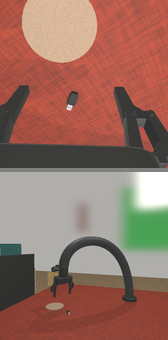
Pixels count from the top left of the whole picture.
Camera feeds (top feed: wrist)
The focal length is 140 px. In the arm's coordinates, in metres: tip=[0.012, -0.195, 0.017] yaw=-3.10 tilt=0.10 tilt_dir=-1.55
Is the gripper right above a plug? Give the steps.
Plug: pixel (72, 100)
Spot straight below the gripper: (74, 62)
Error right in the picture ≈ -0.005 m
Error up in the picture ≈ -0.061 m
Picture right, in the arm's axes = (cos(yaw), sin(yaw)) = (cos(-3.10), sin(-3.10)) = (-0.999, -0.042)
Picture up, in the arm's axes = (-sin(yaw), cos(yaw)) = (0.042, -0.999)
Move = error right · picture right + error up · picture up = -0.005 · (-0.999, -0.042) + (-0.061) · (0.042, -0.999) = (0.002, 0.061) m
New position = tip + move = (0.012, -0.195) + (0.002, 0.061) = (0.014, -0.134) m
Distance to move = √(0.002² + 0.061²) = 0.061 m
Lined up (within 0.02 m)? 0.061 ≥ 0.02, so no
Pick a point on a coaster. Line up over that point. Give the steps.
Coaster: pixel (59, 23)
Spot straight below the gripper: (74, 62)
Error right in the picture ≈ -0.020 m
Error up in the picture ≈ 0.057 m
Picture right, in the arm's axes = (cos(yaw), sin(yaw)) = (cos(-3.10), sin(-3.10)) = (-0.999, -0.042)
Picture up, in the arm's axes = (-sin(yaw), cos(yaw)) = (0.042, -0.999)
Move = error right · picture right + error up · picture up = -0.020 · (-0.999, -0.042) + 0.057 · (0.042, -0.999) = (0.022, -0.056) m
New position = tip + move = (0.012, -0.195) + (0.022, -0.056) = (0.034, -0.251) m
Distance to move = √(0.022² + (-0.056)²) = 0.060 m
Lined up already (within 0.02 m)? 0.060 ≥ 0.02, so no
